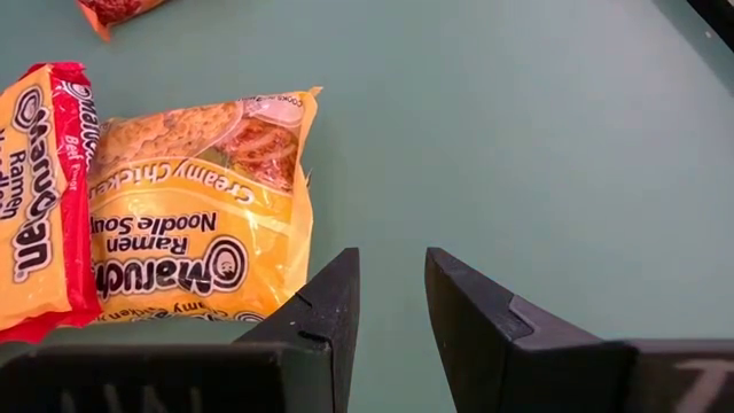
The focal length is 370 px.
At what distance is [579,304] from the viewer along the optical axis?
0.581 ft

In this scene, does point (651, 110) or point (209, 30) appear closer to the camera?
point (651, 110)

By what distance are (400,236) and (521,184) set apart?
74 mm

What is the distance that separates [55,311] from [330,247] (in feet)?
0.39

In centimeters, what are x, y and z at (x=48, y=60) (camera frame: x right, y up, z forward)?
(-22.8, 10.4, 26.3)

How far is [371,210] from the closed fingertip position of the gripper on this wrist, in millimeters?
96

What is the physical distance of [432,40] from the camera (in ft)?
0.84

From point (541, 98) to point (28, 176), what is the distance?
277 millimetres

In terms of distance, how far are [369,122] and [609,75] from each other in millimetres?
155

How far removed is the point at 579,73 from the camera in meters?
0.23

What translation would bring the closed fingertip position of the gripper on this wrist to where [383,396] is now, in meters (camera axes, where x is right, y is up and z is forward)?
(-0.003, -0.066, 0.056)

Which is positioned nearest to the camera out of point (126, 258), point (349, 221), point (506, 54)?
point (126, 258)

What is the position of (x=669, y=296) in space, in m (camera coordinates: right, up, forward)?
(0.144, -0.043, 0.176)

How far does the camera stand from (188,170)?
0.578ft

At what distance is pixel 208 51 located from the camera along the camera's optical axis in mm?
262

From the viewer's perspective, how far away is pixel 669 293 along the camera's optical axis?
0.18 metres

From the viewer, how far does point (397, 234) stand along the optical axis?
0.646 ft

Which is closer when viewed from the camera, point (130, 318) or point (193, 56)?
point (130, 318)

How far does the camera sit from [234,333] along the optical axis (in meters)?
0.18

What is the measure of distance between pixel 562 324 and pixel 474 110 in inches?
7.23

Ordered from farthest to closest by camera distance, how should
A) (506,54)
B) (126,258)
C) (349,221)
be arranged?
1. (506,54)
2. (349,221)
3. (126,258)

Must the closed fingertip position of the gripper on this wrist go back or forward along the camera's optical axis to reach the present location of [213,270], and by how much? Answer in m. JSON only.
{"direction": "forward", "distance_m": 0.051}

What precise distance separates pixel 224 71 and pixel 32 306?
17.3cm

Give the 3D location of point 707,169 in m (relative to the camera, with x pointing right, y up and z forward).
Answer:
(0.186, 0.020, 0.201)

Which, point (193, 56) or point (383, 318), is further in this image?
point (193, 56)

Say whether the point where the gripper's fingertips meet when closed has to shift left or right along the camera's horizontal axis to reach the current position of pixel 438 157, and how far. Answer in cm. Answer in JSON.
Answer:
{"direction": "right", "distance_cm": 3.1}

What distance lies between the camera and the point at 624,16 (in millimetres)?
253
